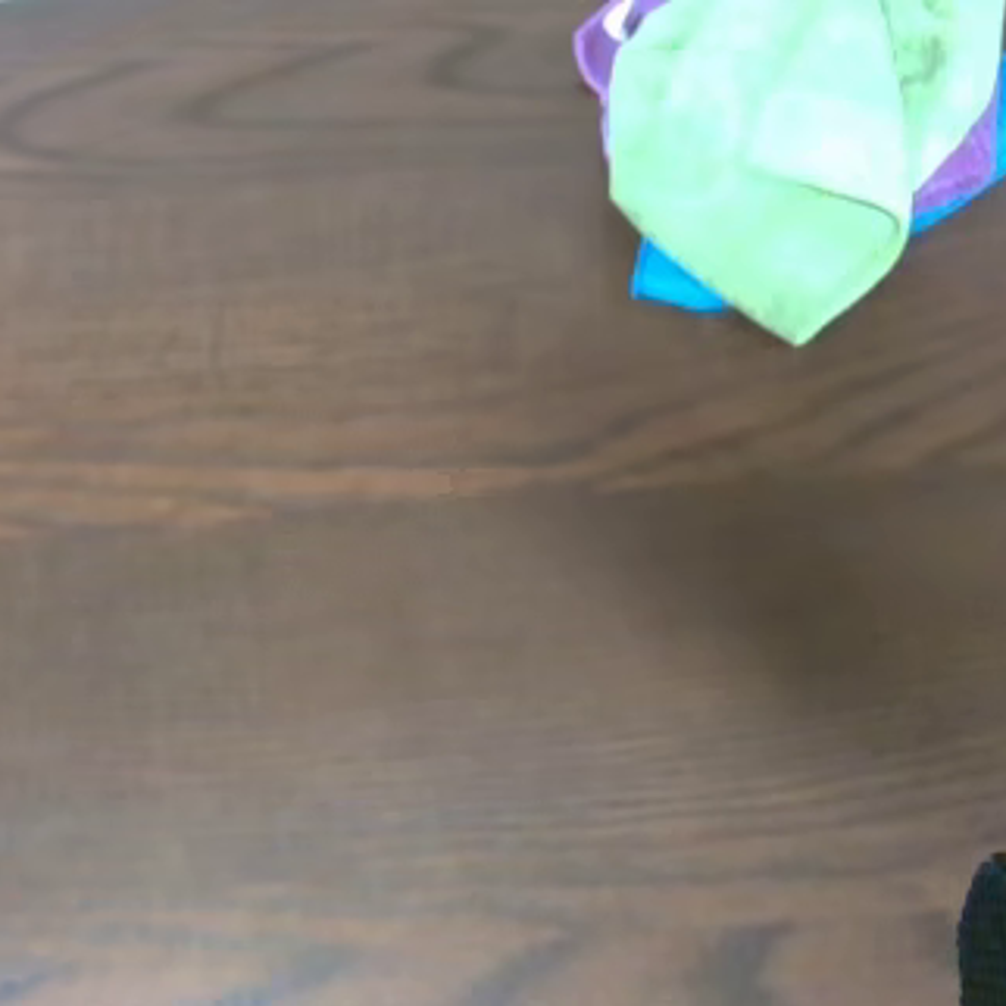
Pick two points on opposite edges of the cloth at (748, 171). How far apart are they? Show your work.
Physical size ≈ 13.9 cm
Edges: (610, 171), (935, 171)
Size in the image = 935 − 610 = 325 px
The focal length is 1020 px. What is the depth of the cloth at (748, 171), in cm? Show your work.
Distance = focal length × physical size ÷ size in the image = 1020 × 13.9 ÷ 325 = 43.6 cm
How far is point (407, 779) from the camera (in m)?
0.389
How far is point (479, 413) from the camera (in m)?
0.452
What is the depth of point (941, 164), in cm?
44.3
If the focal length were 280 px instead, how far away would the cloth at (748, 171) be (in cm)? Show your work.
Distance = focal length × physical size ÷ size in the image = 280 × 13.9 ÷ 325 = 12.0 cm
